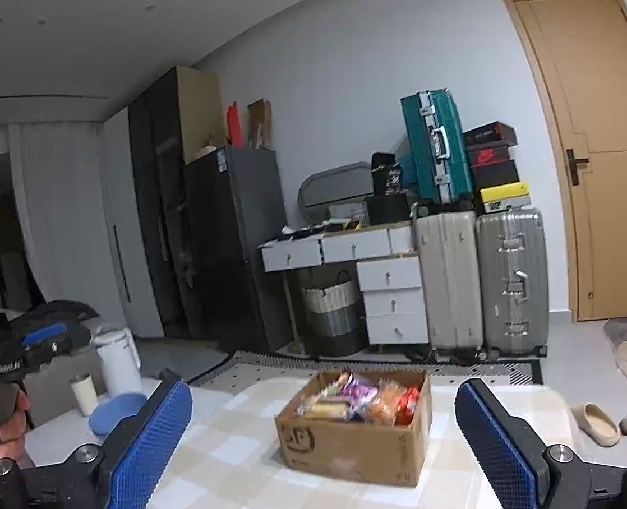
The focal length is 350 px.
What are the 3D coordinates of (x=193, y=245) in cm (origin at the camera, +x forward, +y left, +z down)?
(280.6, 101.9, -9.1)

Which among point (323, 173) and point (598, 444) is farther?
point (323, 173)

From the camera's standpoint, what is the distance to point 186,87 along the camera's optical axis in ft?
8.947

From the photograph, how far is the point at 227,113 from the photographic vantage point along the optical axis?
274.5 centimetres

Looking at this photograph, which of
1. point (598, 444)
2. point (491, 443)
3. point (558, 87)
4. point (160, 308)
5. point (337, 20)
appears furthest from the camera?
point (160, 308)

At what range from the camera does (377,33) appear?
2.217 m

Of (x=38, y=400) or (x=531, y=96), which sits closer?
(x=38, y=400)

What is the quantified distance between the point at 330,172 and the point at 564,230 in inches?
67.97

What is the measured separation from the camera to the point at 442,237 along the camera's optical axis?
176.6 cm

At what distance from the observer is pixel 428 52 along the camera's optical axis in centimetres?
207.4

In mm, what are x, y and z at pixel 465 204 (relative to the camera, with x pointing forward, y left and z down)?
(1776, -841, -289)

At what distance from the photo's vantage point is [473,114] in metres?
2.017

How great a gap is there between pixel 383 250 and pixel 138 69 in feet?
9.353

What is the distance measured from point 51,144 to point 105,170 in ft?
2.534

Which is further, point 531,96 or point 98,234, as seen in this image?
point 98,234

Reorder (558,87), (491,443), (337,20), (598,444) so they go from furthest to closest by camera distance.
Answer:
(337,20)
(558,87)
(598,444)
(491,443)

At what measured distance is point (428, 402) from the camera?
509 millimetres

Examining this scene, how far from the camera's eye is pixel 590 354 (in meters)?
1.375

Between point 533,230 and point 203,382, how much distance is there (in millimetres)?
2250

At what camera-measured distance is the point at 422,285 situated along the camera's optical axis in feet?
6.145

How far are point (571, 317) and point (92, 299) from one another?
14.652ft

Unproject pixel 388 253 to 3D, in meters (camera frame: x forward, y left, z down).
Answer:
(1.960, -0.431, -0.008)

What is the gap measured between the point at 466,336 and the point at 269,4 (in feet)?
9.494
